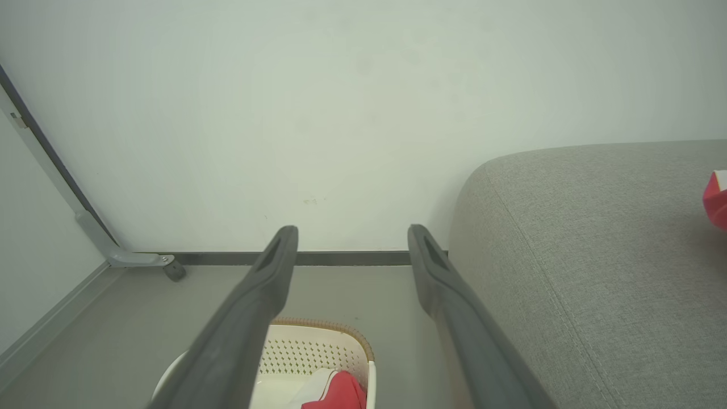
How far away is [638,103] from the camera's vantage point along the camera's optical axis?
0.435 metres

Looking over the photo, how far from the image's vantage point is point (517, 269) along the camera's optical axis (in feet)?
0.949

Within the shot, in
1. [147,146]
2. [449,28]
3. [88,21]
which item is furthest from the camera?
[147,146]

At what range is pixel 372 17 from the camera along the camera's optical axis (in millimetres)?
434

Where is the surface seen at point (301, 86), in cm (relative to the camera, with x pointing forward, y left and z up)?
(51.2, 11.8, 26.1)

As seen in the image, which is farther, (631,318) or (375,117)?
(375,117)

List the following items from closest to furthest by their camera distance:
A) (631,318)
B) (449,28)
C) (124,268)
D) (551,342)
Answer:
(631,318), (551,342), (449,28), (124,268)

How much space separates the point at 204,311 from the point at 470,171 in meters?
0.725

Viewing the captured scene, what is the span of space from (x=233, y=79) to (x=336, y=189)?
295 mm

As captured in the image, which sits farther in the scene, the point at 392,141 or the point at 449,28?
the point at 392,141

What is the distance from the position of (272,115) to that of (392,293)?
18.96 inches

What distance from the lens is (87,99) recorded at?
0.576 meters

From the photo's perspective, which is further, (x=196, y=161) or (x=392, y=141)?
(x=196, y=161)

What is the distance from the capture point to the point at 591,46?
0.404 m

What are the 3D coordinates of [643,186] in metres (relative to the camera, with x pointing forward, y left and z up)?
(0.295, -0.311, 0.044)

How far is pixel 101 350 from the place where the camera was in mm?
636

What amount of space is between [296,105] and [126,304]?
2.430ft

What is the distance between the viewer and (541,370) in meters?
0.222

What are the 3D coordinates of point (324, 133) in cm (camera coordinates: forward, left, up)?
(55.9, 8.3, 18.8)

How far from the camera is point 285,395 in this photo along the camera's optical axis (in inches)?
20.00

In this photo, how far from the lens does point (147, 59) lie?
51.7 centimetres

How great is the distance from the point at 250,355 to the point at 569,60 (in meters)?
0.577

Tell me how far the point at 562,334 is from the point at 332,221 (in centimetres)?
54.1
